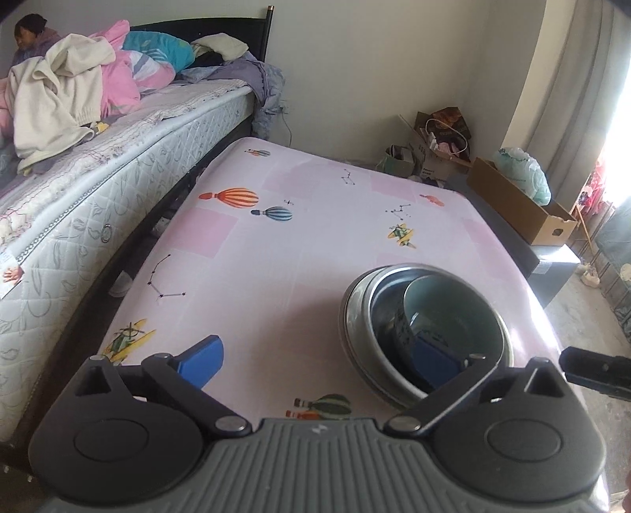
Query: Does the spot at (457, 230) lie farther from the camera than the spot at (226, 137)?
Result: no
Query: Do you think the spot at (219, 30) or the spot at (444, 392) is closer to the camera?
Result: the spot at (444, 392)
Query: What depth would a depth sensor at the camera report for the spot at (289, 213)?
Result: 45.6 cm
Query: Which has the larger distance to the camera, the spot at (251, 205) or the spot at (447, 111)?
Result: the spot at (447, 111)
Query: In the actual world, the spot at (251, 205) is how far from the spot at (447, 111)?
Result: 164.5 cm
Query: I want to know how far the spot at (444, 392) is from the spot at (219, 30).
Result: 204.4 cm
